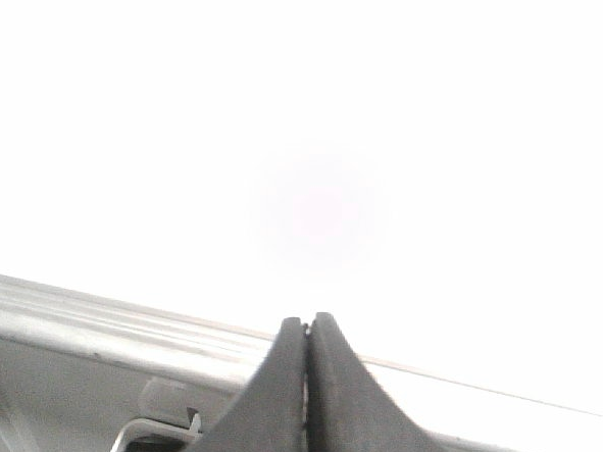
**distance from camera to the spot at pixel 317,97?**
0.214 m

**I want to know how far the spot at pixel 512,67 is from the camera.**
0.197 m

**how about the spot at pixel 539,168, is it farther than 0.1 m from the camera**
yes

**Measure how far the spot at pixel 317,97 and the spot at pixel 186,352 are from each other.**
0.119 m

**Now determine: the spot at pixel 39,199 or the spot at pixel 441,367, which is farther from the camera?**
the spot at pixel 39,199

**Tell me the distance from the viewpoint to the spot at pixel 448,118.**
0.209 m

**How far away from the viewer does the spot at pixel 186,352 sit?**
0.204 m

